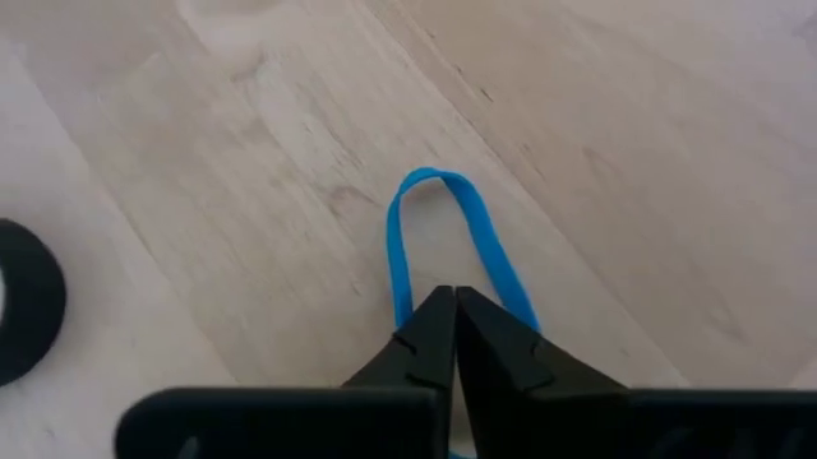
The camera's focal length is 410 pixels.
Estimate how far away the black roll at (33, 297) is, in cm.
9.6
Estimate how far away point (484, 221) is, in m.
0.096
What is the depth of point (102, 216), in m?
0.098
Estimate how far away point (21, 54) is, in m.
0.102
